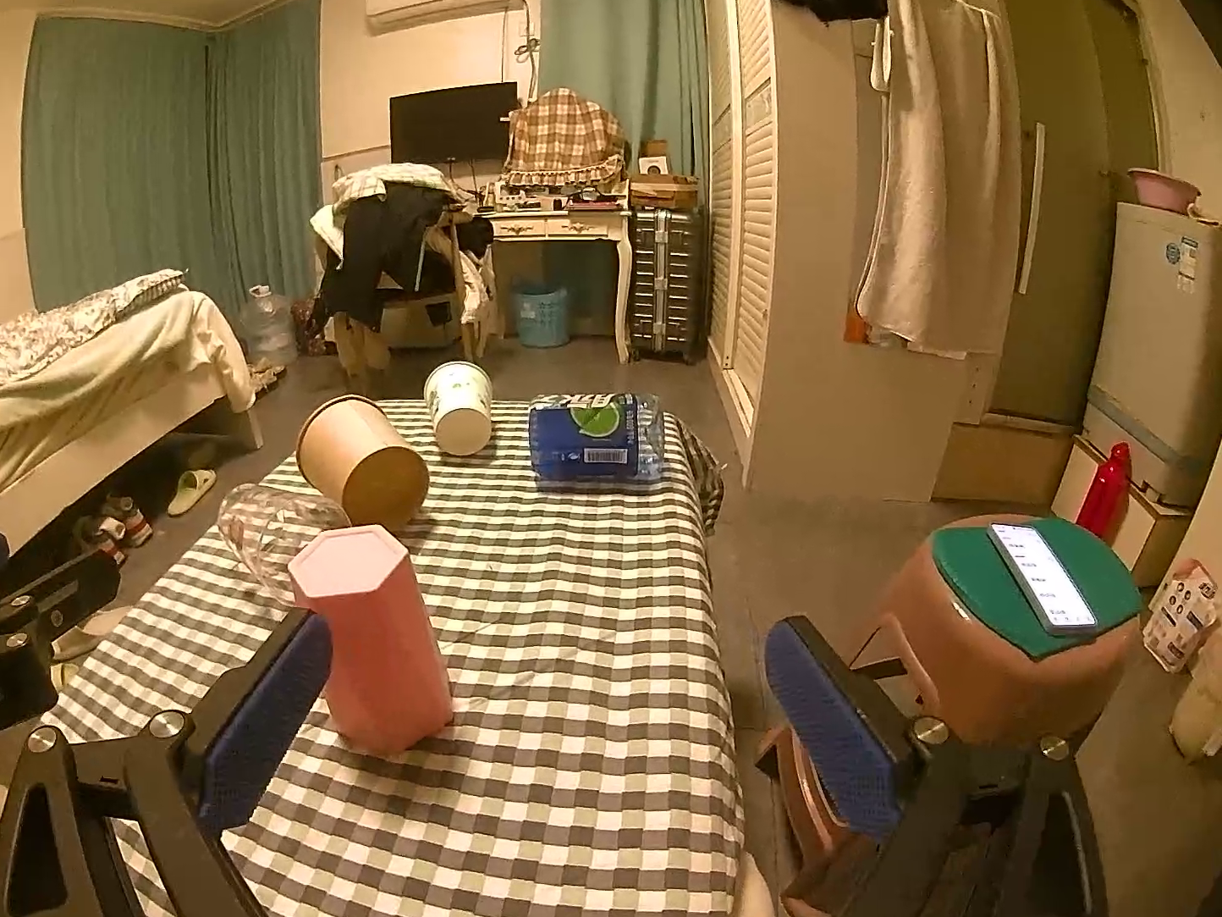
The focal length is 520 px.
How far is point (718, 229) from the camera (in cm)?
213.7
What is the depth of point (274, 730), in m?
0.074
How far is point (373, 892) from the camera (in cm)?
15.0
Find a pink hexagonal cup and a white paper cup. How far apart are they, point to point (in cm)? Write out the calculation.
Pink hexagonal cup: at (388, 693), depth ≈ 20.7 cm
White paper cup: at (459, 390), depth ≈ 49.4 cm
Offset in the image plane ≈ 17.3 cm
Depth offset = 49.4 - 20.7 = 28.7 cm
Distance = √(offset in the image plane² + depth offset²) = √(17.3² + 28.7²) = 33.5 cm
